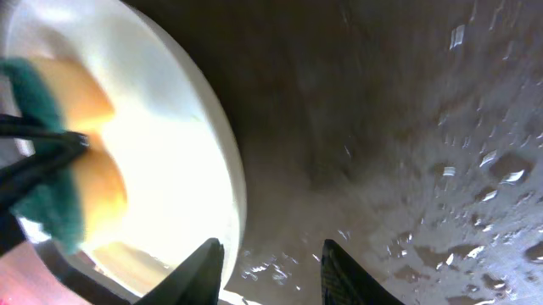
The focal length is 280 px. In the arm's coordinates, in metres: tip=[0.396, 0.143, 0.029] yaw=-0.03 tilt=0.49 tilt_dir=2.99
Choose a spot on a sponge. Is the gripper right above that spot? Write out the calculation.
Sponge: at (76, 203)
Going straight down, the gripper lands at: (304, 205)
Offset right in the picture ~ -0.132 m
Offset up in the picture ~ -0.023 m
Picture right, in the arm's axes = (cos(yaw), sin(yaw)) = (cos(-0.03), sin(-0.03)) = (1.000, -0.030)
Picture up, in the arm's axes = (-sin(yaw), cos(yaw)) = (0.030, 1.000)
Move = offset right * picture right + offset up * picture up = -0.132 * (1.000, -0.030) + (-0.023) * (0.030, 1.000) = (-0.133, -0.019) m
Target = tip + move = (0.396, 0.143) + (-0.133, -0.019) = (0.263, 0.124) m
Length of the move = sqrt((-0.133)**2 + (-0.019)**2) = 0.134 m
Lined up (within 0.02 m)? 0.134 >= 0.02, so no
